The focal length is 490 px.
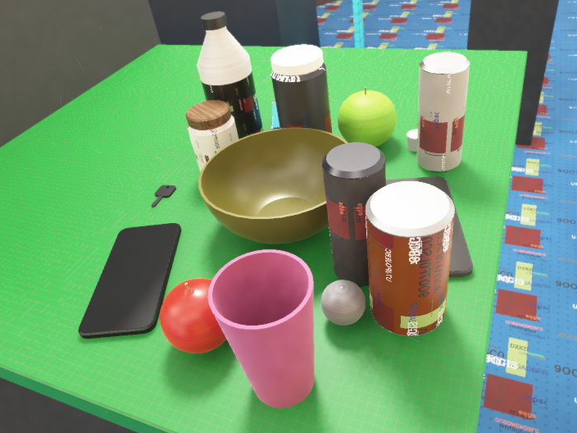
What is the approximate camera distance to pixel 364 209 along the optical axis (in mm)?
410

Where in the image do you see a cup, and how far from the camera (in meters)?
[264, 301], 0.388 meters

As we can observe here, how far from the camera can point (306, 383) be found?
37.8cm

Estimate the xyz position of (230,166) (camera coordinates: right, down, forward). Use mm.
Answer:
(-69, -61, 586)

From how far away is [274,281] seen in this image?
37.7 cm

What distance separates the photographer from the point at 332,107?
0.77 meters

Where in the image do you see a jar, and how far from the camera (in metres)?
(210, 129), 0.596 metres

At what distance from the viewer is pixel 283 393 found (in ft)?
1.21

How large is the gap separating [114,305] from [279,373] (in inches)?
8.62

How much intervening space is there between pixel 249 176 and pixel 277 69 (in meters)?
0.13

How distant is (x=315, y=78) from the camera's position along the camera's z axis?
0.57 metres

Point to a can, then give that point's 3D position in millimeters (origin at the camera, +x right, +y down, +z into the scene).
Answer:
[409,256], at (89, 29, 358)

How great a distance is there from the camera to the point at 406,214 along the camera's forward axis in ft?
1.18

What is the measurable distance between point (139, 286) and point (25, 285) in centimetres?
14.3

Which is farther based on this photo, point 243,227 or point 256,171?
point 256,171

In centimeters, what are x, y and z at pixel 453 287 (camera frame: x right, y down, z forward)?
(15.5, 6.6, 45.6)

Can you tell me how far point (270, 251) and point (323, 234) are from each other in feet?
0.61

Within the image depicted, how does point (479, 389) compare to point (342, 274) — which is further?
point (342, 274)

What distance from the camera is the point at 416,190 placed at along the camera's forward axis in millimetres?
379

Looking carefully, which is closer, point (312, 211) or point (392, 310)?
point (392, 310)
